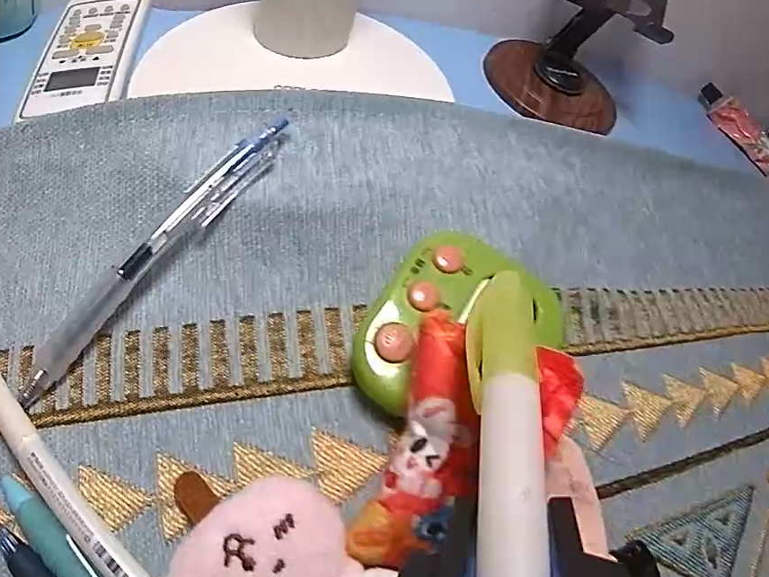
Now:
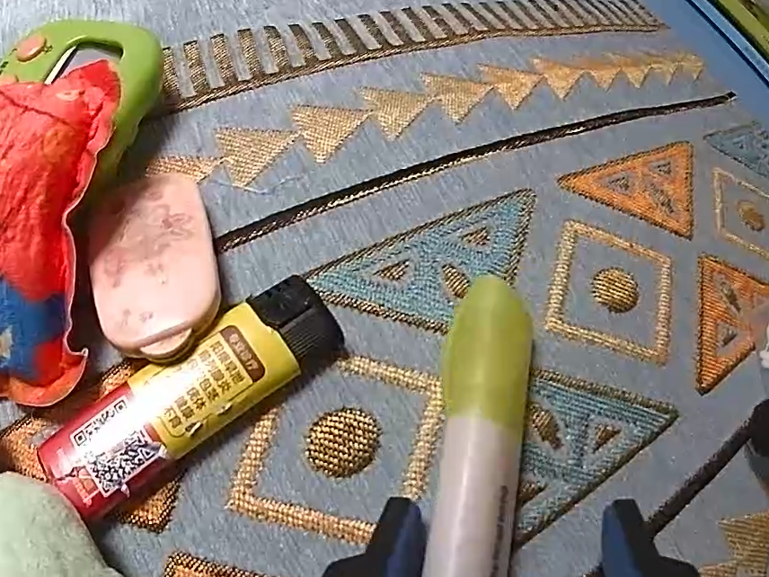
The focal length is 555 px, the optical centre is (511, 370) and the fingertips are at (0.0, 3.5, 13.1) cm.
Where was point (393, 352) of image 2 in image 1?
out of view
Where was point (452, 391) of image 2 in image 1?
out of view
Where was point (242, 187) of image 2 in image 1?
[596, 451]
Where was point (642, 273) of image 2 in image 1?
out of view
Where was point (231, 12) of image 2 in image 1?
[577, 261]
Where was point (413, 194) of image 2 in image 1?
[693, 478]
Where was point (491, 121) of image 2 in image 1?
[736, 419]
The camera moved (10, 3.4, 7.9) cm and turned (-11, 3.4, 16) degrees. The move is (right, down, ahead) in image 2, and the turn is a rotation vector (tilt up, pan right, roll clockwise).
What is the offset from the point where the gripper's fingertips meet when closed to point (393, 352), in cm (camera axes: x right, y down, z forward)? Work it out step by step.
Same point in image 1: out of view, so can't triangulate
Depth ≈ 14.0 cm
Right of the camera = (x − centre x) × depth / focal length = (393 − 511) × 14.0 / 555 = -3.0 cm
Down from the camera = (y − centre y) × depth / focal length = (352 − 370) × 14.0 / 555 = -0.5 cm
Offset = (right, down, depth) − fingertips = (-3.0, -0.5, 14.0) − (0.0, 3.5, 13.1) = (-3.0, -4.0, 0.9) cm
Between the fingers? no
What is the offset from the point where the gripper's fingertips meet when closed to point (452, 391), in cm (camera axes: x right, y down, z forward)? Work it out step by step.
Same point in image 1: out of view, so can't triangulate
Depth ≈ 13.2 cm
Right of the camera = (x − centre x) × depth / focal length = (452 − 511) × 13.2 / 555 = -1.4 cm
Down from the camera = (y − centre y) × depth / focal length = (391 − 370) × 13.2 / 555 = 0.5 cm
Offset = (right, down, depth) − fingertips = (-1.4, 0.5, 13.2) − (0.0, 3.5, 13.1) = (-1.4, -3.0, 0.1) cm
Between the fingers? no
